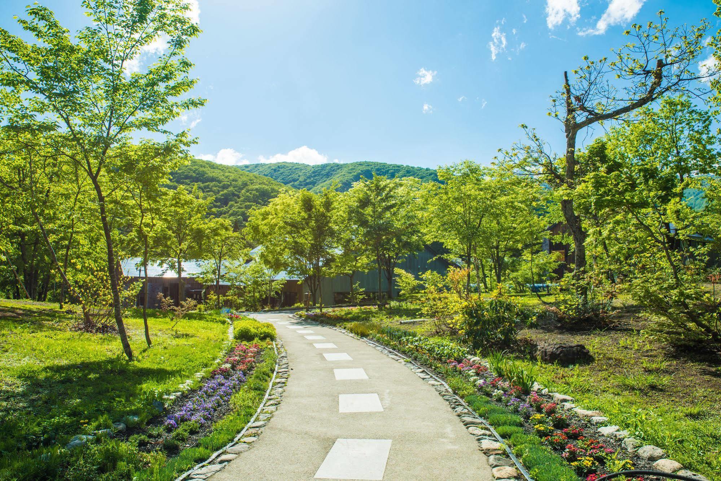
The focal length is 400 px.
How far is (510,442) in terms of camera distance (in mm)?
4500

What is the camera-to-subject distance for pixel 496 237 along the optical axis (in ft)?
75.5

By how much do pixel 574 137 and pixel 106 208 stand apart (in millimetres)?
13477

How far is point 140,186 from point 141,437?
5.94 metres

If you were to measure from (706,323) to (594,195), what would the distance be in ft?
9.12

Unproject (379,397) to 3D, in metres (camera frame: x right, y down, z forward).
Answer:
(0.32, 2.55, 6.50)

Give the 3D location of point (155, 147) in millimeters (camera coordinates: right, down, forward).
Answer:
(-4300, -1950, 8398)

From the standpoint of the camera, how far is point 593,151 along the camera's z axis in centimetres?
1388

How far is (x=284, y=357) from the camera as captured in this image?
33.4ft

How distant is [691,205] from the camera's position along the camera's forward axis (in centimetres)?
1215

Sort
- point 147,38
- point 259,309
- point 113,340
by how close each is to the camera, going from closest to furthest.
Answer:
point 147,38
point 113,340
point 259,309

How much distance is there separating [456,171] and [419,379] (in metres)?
13.8

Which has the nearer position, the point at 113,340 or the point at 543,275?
the point at 113,340

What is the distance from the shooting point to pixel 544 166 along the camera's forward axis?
520 inches

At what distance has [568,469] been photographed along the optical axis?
12.5 feet

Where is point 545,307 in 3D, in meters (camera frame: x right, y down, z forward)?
(5.42, 1.97, 11.75)

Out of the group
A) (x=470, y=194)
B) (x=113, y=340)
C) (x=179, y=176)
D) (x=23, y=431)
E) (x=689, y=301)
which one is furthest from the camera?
(x=179, y=176)

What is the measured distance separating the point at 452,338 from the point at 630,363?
4.29m

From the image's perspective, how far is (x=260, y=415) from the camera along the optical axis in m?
5.72

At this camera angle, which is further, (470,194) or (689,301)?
(470,194)

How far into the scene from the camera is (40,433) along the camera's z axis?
4309mm

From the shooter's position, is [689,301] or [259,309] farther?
[259,309]

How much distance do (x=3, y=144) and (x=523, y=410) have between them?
1165 centimetres
